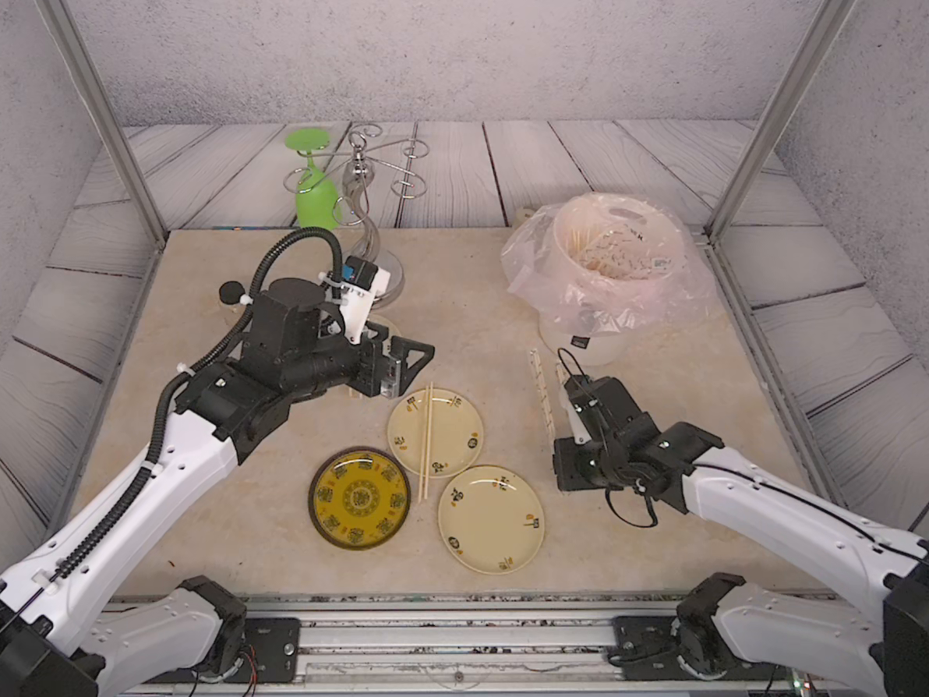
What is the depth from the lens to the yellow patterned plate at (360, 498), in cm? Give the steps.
Actual size: about 14.5 cm
Opposite edges: (360, 446), (360, 549)
Size in pixels = 549 - 446 = 103 px
Focal length: about 590 px
Distance from the camera = focal length * actual size / size in pixels = 590 * 14.5 / 103 = 83.1 cm
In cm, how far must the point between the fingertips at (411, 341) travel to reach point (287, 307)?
22.5
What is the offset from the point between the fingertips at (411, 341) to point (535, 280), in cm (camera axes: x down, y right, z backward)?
-7.5, 18.7, -15.6
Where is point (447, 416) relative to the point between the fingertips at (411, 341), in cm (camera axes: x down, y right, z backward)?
14.4, 6.0, -21.2
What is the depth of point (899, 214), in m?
0.811
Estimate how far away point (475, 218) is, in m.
1.254
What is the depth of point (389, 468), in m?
0.896
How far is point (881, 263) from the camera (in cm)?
84.5
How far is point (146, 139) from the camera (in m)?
1.100
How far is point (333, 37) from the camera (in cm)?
96.4
